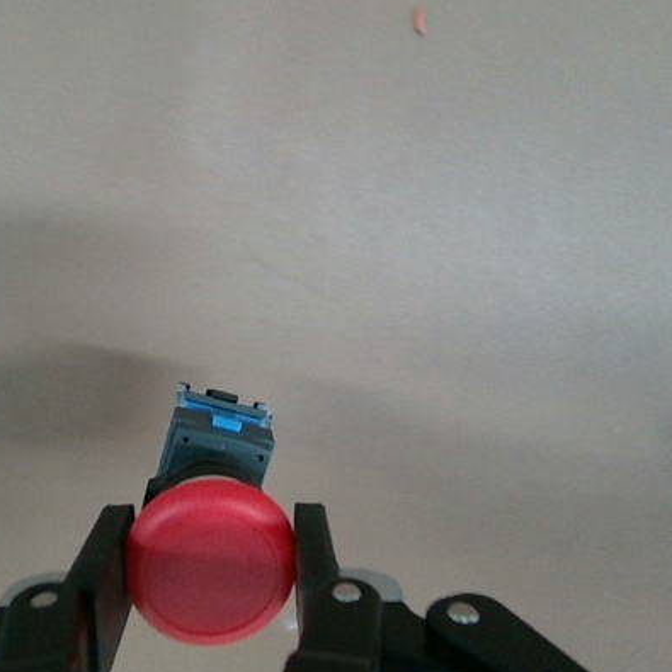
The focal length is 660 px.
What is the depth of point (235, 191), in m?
0.279
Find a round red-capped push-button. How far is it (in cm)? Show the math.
Pixel: (210, 553)
Edge pixels: (210, 478), (210, 643)
Span in pixels = 643 - 478 = 165 px
True span ≈ 3.5 cm
Distance = focal length × true span / span in pixels = 660 × 3.5 / 165 = 14.0 cm
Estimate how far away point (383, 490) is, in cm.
30.3
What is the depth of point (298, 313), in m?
0.288
